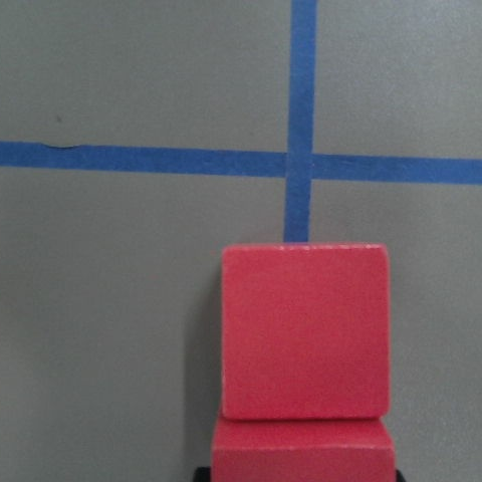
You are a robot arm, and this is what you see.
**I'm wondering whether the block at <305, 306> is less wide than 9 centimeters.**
Yes

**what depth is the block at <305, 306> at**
13.6 centimeters

